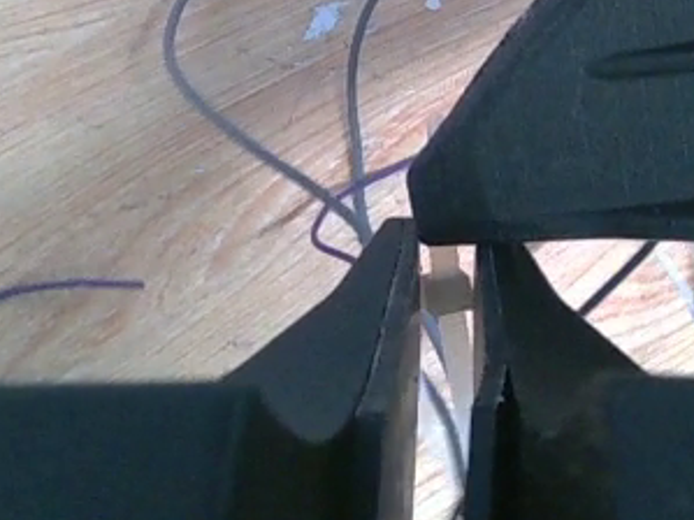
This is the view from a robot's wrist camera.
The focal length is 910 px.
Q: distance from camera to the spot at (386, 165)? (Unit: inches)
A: It's roughly 10.4 in from the lens.
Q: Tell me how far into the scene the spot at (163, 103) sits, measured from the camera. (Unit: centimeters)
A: Close to 25.7 cm.
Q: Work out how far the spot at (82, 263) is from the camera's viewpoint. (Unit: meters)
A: Roughly 0.245 m.
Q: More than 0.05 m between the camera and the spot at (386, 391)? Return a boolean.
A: True
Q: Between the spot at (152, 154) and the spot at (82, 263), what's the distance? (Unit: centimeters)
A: roughly 3.4 cm
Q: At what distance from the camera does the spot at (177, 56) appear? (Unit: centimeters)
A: Roughly 26.0 cm.
